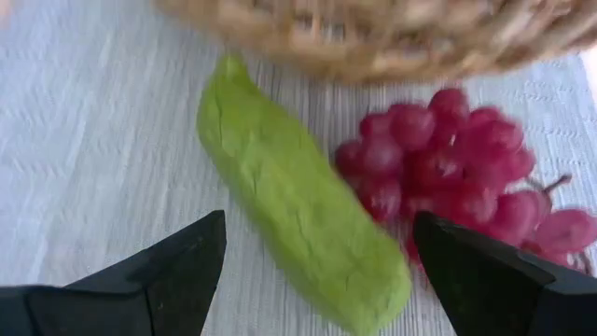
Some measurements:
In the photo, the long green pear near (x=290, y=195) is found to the left of the gripper.
